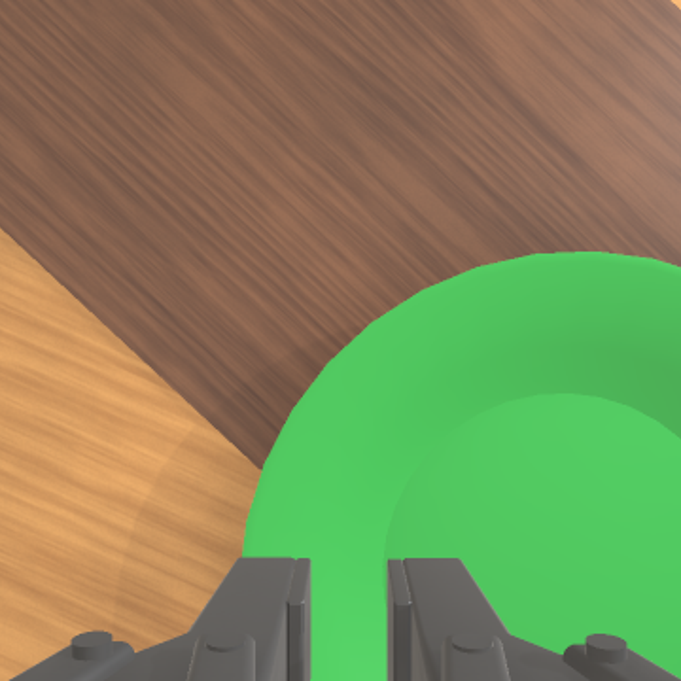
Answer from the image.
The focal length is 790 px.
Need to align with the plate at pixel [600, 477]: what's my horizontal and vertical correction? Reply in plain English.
Slide 8 centimetres right and 0 centimetres up.
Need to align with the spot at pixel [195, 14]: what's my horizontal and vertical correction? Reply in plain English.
Slide 5 centimetres left and 15 centimetres up.
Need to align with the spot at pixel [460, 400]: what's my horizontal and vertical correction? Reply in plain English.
Slide 4 centimetres right and 3 centimetres up.
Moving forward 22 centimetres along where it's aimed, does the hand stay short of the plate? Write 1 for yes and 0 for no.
0
